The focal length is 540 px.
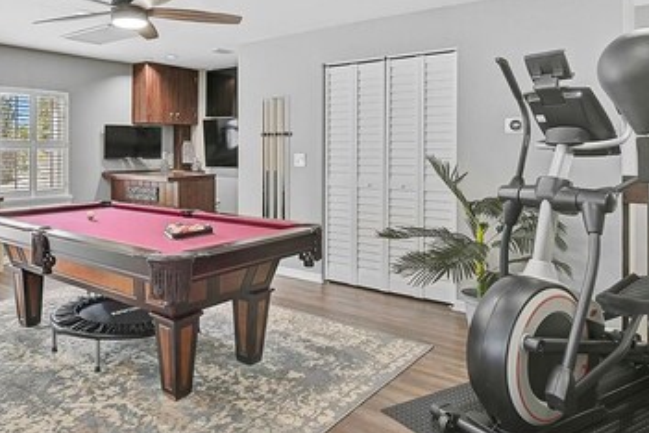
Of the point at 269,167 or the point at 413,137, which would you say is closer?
the point at 413,137

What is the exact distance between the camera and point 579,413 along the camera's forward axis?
2.84m

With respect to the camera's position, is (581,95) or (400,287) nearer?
(581,95)

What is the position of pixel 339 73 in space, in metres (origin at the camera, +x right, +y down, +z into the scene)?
(0.12, -1.38, 5.15)

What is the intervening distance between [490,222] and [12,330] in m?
3.63

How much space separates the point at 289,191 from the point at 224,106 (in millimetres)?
2505

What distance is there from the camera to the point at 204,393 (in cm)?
290

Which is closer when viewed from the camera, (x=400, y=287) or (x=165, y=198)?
(x=400, y=287)

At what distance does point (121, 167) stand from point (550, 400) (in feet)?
19.8

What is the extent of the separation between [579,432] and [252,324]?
164 cm

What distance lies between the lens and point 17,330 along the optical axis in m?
3.62

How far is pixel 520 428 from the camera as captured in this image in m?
2.64

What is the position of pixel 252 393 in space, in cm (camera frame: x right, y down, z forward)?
(-40, 91, 295)

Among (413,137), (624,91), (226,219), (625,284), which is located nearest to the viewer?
(624,91)

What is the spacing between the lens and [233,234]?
3.31 metres

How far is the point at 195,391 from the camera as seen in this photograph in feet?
9.55

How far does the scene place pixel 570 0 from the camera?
4.05 m

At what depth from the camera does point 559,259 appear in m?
4.30

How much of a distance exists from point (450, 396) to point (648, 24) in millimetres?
3606

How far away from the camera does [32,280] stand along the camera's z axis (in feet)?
11.9

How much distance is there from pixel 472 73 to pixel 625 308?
2.34 m

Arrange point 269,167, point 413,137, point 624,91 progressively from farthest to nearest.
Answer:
point 269,167 → point 413,137 → point 624,91

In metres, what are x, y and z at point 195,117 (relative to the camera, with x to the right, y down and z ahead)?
(-1.92, -1.46, 7.68)
